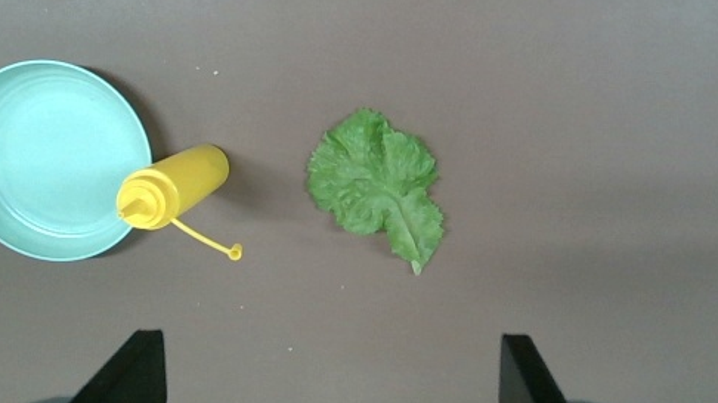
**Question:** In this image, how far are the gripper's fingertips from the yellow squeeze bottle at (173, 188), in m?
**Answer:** About 0.30 m from the yellow squeeze bottle at (173, 188).

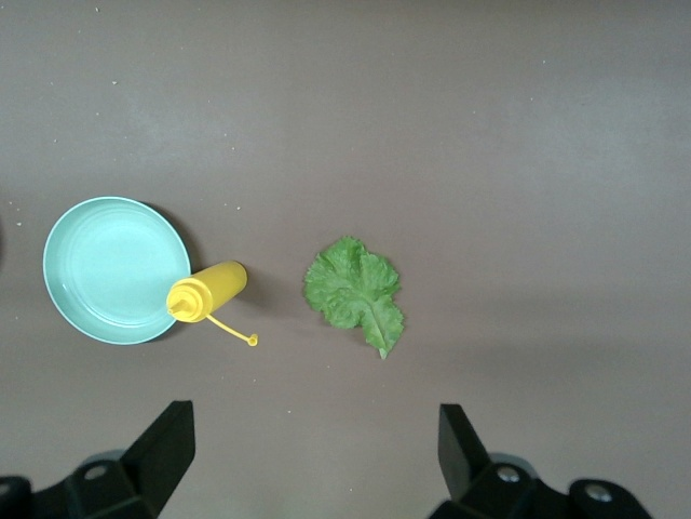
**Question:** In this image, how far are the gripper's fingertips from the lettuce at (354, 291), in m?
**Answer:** About 0.39 m from the lettuce at (354, 291).

